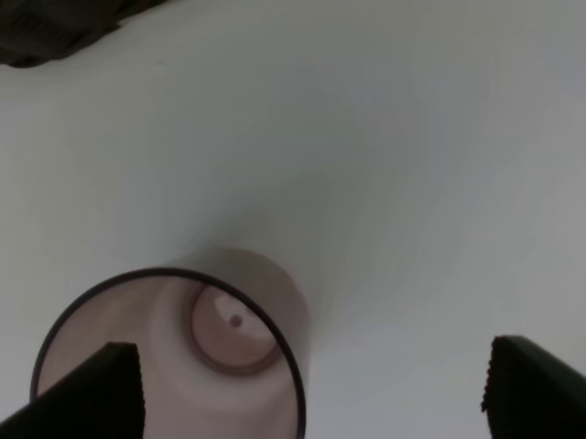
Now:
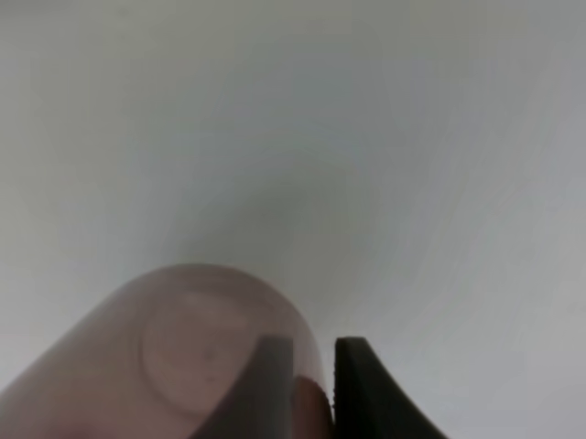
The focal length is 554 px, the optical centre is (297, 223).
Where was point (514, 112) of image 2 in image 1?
[468, 96]
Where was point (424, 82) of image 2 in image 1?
[395, 82]
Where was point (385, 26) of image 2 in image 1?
[360, 44]
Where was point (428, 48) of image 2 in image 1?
[394, 57]
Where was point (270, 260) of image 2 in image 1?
[293, 233]
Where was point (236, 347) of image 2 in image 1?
[274, 303]
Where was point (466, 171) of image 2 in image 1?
[437, 146]
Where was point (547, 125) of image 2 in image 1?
[495, 103]
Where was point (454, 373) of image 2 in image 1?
[450, 309]
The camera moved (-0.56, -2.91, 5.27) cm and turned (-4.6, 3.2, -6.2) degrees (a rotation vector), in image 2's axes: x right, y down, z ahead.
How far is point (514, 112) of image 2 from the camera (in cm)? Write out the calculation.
Match in image 1: (468, 96)
Lens distortion: small
Without the rotation = (468, 96) rotated by (4.6, -3.2, 6.2) degrees = (453, 69)
Shift in x = 453 − 514 = -61 px
Pixels from centre = 453 − 297 = 156 px
Depth = (focal length × move right − pixels from centre × move ahead) ÷ shift = (554 × (-0.56) − 156 × 5.27) ÷ (-61) = (-310.24 − 822.12) ÷ (-61) = -1132.36 ÷ (-61) = 18.6 cm
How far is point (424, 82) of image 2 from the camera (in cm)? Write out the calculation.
Match in image 1: (395, 82)
Lens distortion: small
Without the rotation = (395, 82) rotated by (4.6, -3.2, 6.2) degrees = (383, 45)
Shift in x = 383 − 424 = -41 px
Pixels from centre = 383 − 297 = 86 px
Depth = (focal length × move right − pixels from centre × move ahead) ÷ shift = (554 × (-0.56) − 86 × 5.27) ÷ (-41) = (-310.24 − 453.22) ÷ (-41) = -763.46 ÷ (-41) = 18.6 cm
